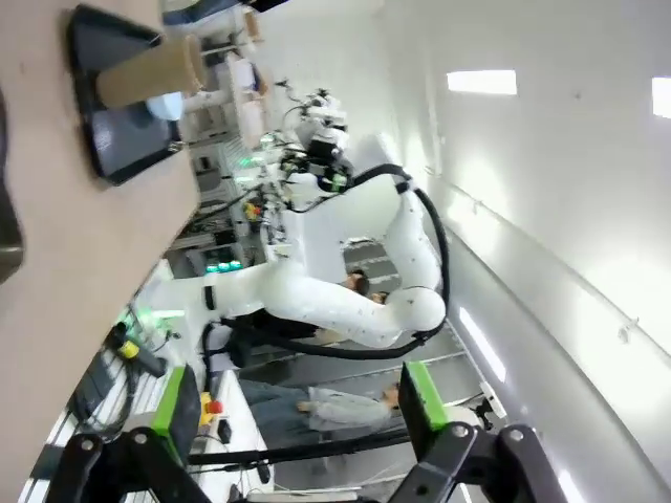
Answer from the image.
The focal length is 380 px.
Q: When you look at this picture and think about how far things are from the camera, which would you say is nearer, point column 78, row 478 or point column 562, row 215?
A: point column 78, row 478
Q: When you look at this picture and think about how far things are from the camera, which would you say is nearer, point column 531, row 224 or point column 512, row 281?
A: point column 531, row 224
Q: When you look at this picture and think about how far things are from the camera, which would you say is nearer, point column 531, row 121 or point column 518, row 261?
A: point column 531, row 121
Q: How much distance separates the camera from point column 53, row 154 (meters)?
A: about 0.37 meters
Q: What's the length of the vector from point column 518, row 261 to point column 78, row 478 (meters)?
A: about 3.54 meters
